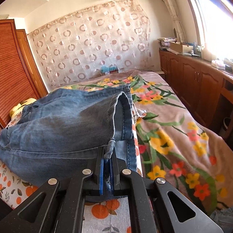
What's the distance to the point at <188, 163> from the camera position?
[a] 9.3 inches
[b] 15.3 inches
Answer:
[b] 15.3 inches
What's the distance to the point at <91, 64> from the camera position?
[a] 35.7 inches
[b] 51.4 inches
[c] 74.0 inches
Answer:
[c] 74.0 inches
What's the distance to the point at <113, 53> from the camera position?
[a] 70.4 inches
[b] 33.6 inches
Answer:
[a] 70.4 inches
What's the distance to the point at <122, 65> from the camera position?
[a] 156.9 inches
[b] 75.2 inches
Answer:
[b] 75.2 inches
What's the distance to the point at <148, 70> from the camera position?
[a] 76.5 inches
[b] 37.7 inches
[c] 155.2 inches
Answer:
[a] 76.5 inches
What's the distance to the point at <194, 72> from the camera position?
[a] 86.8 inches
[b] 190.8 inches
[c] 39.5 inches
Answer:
[c] 39.5 inches
